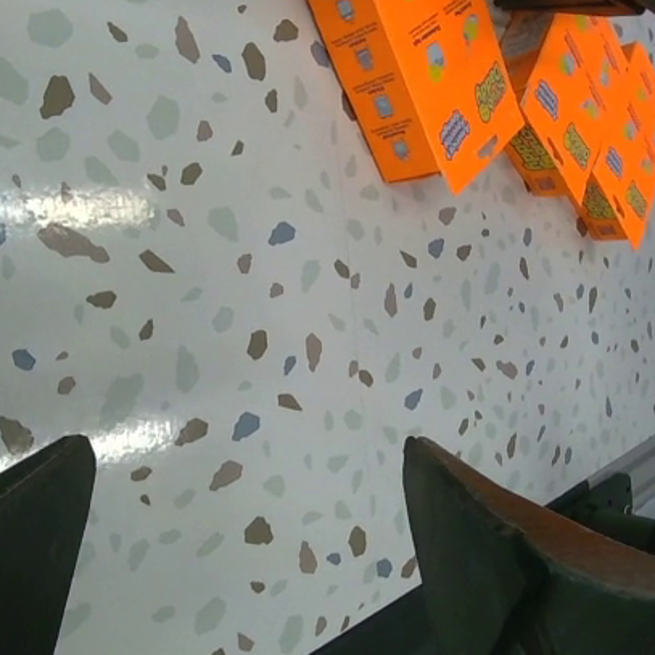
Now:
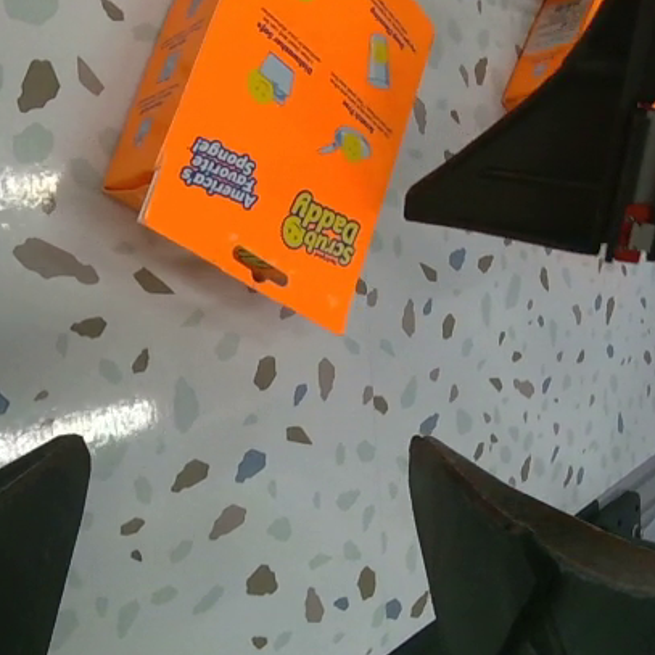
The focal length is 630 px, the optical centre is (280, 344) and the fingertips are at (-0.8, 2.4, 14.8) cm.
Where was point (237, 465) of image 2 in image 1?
[233, 425]
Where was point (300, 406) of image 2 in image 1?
[290, 375]
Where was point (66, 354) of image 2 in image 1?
[82, 322]
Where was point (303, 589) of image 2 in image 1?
[297, 542]
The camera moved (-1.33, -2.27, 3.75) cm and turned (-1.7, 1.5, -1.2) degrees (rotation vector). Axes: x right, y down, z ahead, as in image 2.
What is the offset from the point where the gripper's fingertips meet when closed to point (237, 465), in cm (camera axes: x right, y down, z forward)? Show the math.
Match in image 1: (233, 425)
Lens distortion: small
Corrected for the turn = (233, 425) rotated by (1.7, -1.5, 1.2) degrees = (215, 405)
Parallax in y = 405 − 465 = -60 px
Pixels from centre = 405 − 344 = 61 px
Depth = (focal length × move down − pixels from centre × move ahead) / parallax = (630 × (-2.27) − 61 × 3.75) / (-60) = (-1430.1 − 228.75) / (-60) = -1658.85 / (-60) = 27.6 cm
Right of the camera = (x − centre x) × depth / focal length = (237 − 280) × 27.6 / 630 = -1.9 cm
Down from the camera = (y − centre y) × depth / focal length = (465 − 344) × 27.6 / 630 = 5.3 cm
From the fingertips = (right, down, depth) − fingertips = (-1.9, 5.3, 27.6) − (-0.8, 2.4, 14.8) = (-1.1, 2.9, 12.8) cm
If I closed now, would that point be between the fingertips? no
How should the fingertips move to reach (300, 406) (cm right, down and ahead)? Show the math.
Match in image 1: (290, 375)
Lens distortion: small
Corrected for the turn = (290, 375) rotated by (1.7, -1.5, 1.2) degrees = (273, 356)
Parallax in y = 356 − 406 = -50 px
Pixels from centre = 356 − 344 = 12 px
Depth = (focal length × move down − pixels from centre × move ahead) / parallax = (630 × (-2.27) − 12 × 3.75) / (-50) = (-1430.1 − 45) / (-50) = -1475.1 / (-50) = 29.5 cm
Right of the camera = (x − centre x) × depth / focal length = (300 − 280) × 29.5 / 630 = 0.9 cm
Down from the camera = (y − centre y) × depth / focal length = (406 − 344) × 29.5 / 630 = 2.9 cm
From the fingertips = (right, down, depth) − fingertips = (0.9, 2.9, 29.5) − (-0.8, 2.4, 14.8) = (1.7, 0.5, 14.7) cm
If I closed now, would that point be between the fingertips? no
